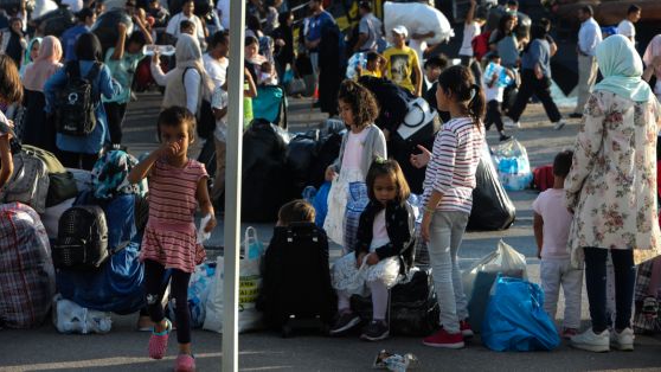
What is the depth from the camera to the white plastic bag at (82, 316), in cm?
1507.9
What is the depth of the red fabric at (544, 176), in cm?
2548.7
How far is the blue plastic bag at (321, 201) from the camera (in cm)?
1992.4
